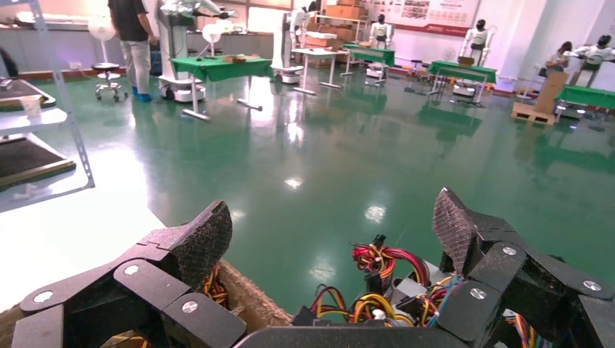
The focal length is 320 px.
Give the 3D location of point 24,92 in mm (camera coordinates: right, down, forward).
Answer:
(-1362, -405, 1495)

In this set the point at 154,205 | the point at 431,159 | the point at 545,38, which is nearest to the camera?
the point at 154,205

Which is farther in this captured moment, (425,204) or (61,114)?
(425,204)

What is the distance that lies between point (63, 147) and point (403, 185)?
109.35 inches

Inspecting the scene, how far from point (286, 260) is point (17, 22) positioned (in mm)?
4788

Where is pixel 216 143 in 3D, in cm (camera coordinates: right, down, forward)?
(-90.7, -32.5, 306.5)

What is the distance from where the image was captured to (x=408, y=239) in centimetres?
202.7

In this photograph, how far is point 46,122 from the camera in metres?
1.37

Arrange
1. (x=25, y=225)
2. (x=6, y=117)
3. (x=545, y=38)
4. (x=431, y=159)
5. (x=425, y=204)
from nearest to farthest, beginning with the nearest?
(x=25, y=225), (x=6, y=117), (x=425, y=204), (x=431, y=159), (x=545, y=38)

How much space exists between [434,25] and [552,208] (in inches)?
209.84

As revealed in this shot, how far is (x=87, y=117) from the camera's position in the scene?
3368mm

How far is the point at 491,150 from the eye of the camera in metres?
3.55

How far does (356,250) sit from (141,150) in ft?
9.11

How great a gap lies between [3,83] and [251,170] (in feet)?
5.10

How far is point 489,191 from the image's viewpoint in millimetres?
2724

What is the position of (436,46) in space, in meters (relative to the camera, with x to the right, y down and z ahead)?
(2.691, -2.777, 6.680)

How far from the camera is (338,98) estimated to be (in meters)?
4.98

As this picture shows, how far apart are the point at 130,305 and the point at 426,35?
25.330 ft

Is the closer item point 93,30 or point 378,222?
point 378,222

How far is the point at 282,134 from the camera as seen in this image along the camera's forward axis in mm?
3424

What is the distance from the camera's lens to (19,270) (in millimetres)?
783

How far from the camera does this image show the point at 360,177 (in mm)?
2697

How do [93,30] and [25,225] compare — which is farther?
[93,30]
